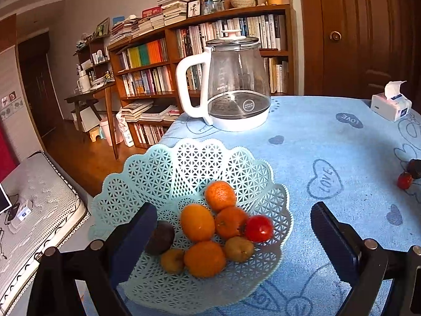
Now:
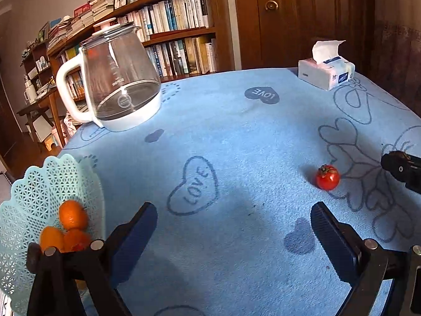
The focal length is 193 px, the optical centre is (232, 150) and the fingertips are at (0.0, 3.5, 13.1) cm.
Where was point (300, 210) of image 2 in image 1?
[392, 200]
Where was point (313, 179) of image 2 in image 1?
[396, 182]
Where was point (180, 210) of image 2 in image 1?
[319, 195]
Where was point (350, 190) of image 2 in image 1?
[416, 191]
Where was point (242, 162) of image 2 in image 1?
[352, 167]
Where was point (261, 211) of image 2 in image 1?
[371, 198]
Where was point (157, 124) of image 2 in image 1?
[273, 131]
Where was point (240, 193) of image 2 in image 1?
[356, 187]
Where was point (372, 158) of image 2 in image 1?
out of view
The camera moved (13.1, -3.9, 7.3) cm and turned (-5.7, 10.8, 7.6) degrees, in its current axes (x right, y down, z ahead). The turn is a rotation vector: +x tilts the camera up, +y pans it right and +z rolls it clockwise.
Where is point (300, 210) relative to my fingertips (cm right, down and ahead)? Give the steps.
Same point in image 1: (392, 200)
Lens distortion: too large to triangulate
Depth by eye ≈ 17.8 cm
Right of the camera ≈ 6.9 cm
Down from the camera ≈ 6.1 cm
Offset = (right, down, depth) − fingertips = (6.9, 6.1, 17.8) − (0.0, 3.5, 13.1) = (6.9, 2.6, 4.7) cm
Between the fingers? no
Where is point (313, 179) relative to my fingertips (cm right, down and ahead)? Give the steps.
Same point in image 1: (396, 182)
Lens distortion: significant, but it mostly cancels in the depth
Without the rotation = (396, 182) rotated by (5.7, -10.8, -7.6) degrees = (342, 143)
Shift in y = 143 − 179 = -36 px
Pixels from centre = 143 − 150 = -7 px
Depth = (focal length × move down − pixels from centre × move ahead) / shift = (193 × (-3.9) − (-7) × 7.3) / (-36) = (-752.7 − (-51.1)) / (-36) = -701.6 / (-36) = 19.5 cm
Right of the camera ≈ 8.8 cm
Down from the camera ≈ 3.2 cm
Offset = (right, down, depth) − fingertips = (8.8, 3.2, 19.5) − (0.0, 3.5, 13.1) = (8.8, -0.3, 6.4) cm
Between the fingers? no
